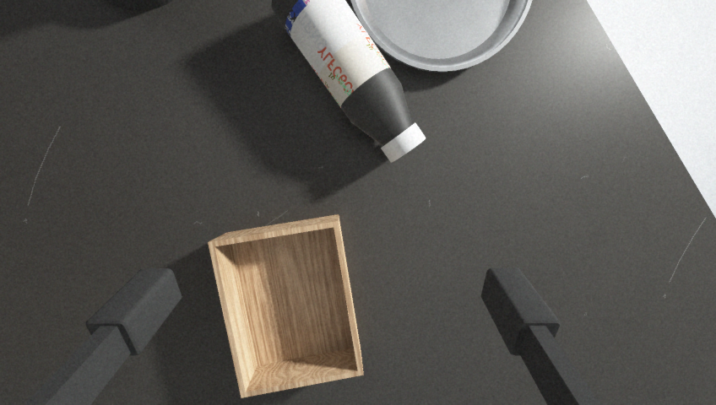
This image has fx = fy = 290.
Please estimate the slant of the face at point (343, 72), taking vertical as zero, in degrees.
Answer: 62 degrees
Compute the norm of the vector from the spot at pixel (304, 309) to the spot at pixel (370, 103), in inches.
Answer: 6.5 in
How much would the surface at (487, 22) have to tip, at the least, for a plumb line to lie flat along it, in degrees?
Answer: 90 degrees
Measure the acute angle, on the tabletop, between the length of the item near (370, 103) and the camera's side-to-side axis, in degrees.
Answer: 54 degrees
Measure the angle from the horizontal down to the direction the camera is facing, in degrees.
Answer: 83 degrees
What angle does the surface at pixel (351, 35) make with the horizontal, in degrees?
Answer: 20 degrees
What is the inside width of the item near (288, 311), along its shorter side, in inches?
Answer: 3.2 in
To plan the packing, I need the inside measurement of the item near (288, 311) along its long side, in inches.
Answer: 4.2 in
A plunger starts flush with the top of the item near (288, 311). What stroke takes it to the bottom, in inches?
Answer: 1.2 in
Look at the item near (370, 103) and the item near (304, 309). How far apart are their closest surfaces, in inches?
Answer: 2.2 in
